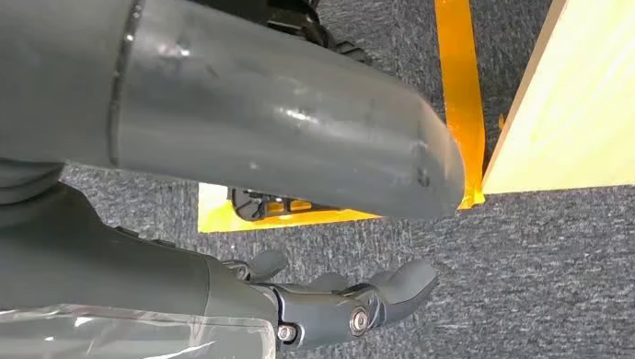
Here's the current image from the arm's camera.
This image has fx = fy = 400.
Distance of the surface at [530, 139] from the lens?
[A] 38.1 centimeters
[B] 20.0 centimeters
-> [A]
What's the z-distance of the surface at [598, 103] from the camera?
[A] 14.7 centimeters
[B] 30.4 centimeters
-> [B]
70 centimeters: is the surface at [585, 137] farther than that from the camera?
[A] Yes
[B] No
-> [B]
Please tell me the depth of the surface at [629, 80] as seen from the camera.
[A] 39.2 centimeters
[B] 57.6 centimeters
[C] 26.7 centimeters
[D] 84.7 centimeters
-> [C]
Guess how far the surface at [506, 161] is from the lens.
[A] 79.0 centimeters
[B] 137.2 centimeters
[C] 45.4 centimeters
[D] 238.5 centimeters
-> [C]
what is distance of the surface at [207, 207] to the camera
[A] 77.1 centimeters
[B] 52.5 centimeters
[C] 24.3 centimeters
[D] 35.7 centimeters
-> [A]
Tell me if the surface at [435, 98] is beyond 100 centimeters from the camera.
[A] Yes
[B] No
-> [B]
